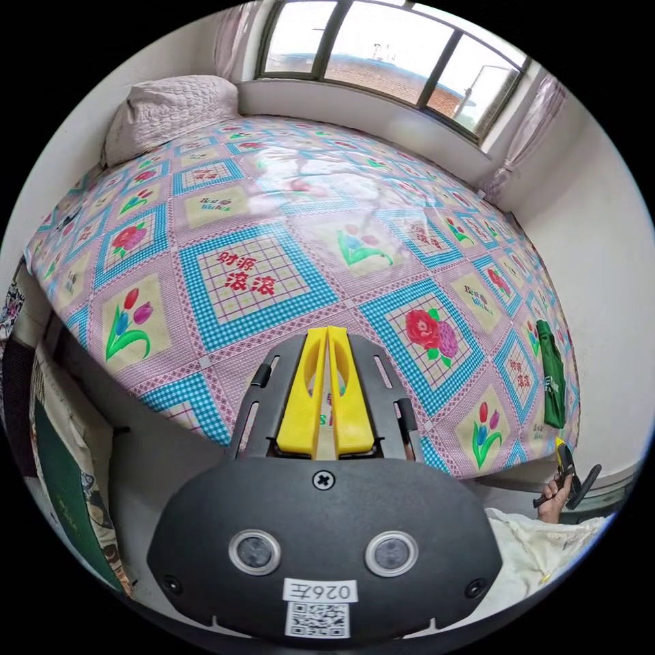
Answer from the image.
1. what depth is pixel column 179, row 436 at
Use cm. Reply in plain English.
The distance between the lens and pixel column 179, row 436 is 20.7 cm.
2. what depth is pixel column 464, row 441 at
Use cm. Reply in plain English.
The distance between the lens and pixel column 464, row 441 is 29.4 cm.
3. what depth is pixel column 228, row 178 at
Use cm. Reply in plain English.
The distance between the lens and pixel column 228, row 178 is 43.6 cm.
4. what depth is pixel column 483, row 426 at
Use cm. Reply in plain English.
The distance between the lens and pixel column 483, row 426 is 31.5 cm.
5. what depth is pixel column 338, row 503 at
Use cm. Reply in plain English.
The distance between the lens and pixel column 338, row 503 is 4.1 cm.
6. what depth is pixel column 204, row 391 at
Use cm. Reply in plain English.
The distance between the lens and pixel column 204, row 391 is 24.2 cm.
